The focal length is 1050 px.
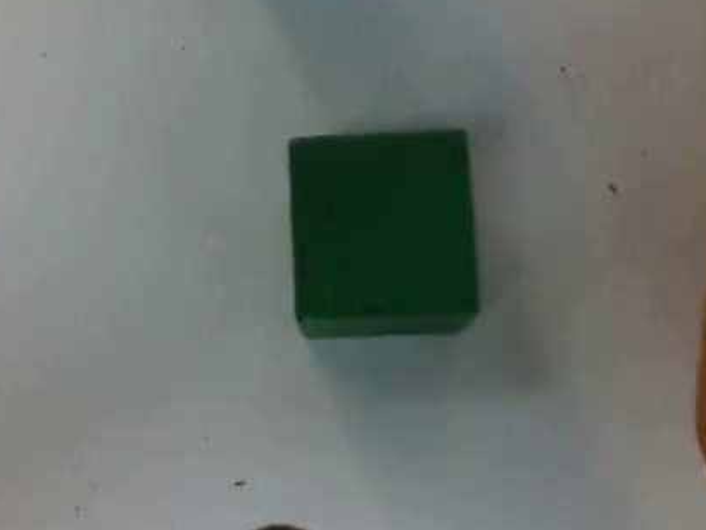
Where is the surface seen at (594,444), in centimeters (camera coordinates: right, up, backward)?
(7.1, -5.3, -31.5)

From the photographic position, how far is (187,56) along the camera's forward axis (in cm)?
33.6

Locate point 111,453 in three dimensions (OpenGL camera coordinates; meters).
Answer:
(-0.073, -0.057, -0.311)

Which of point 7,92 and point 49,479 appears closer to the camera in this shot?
point 49,479

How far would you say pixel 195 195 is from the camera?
32.7 cm

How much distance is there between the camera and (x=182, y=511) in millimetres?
308

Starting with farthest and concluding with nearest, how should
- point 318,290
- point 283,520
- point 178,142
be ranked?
point 178,142, point 283,520, point 318,290

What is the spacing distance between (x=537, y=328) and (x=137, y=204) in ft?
0.422

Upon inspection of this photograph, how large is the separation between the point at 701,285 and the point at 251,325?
0.136m

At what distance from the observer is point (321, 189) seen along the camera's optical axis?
0.280m

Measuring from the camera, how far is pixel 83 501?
0.308 m

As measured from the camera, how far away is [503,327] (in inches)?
12.64

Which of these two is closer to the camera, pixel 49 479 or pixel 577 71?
pixel 49 479

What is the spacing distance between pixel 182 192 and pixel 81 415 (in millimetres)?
75

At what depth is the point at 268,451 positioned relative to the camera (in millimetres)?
312

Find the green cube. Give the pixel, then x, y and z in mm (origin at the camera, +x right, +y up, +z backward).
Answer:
(384, 232), at (8, 9, -278)

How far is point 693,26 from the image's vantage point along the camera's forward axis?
341 mm

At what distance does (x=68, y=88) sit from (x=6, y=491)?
127mm
